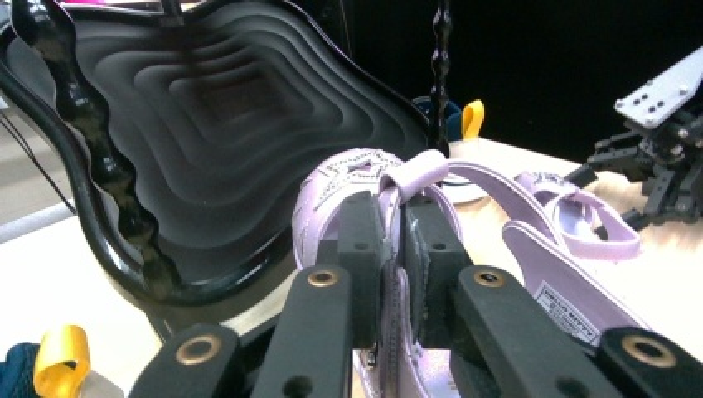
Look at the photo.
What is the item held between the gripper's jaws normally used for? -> It is a shoe, which is normally worn to cover and protect the foot.
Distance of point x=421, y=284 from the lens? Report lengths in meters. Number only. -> 0.080
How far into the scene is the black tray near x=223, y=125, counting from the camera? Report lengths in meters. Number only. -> 0.279
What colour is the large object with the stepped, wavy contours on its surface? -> The large object with the stepped contours is black.
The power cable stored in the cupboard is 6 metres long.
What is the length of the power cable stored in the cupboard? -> 6 metres.
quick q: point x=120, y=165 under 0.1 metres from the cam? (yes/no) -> No.
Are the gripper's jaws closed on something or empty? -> Closed on something.
